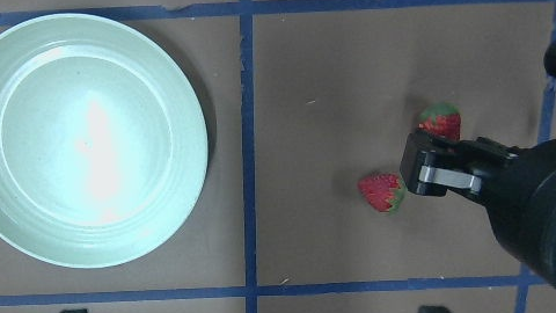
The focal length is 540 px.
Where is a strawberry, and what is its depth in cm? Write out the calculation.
Location: (382, 189)
Edges: (361, 193), (404, 193)
Apparent size = 404 - 361 = 43 px
True size ≈ 3.3 cm
Depth = focal length * true size / apparent size = 540 * 3.3 / 43 = 41.4 cm
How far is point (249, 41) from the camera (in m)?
0.418
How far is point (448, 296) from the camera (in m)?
0.479
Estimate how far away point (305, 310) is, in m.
0.483
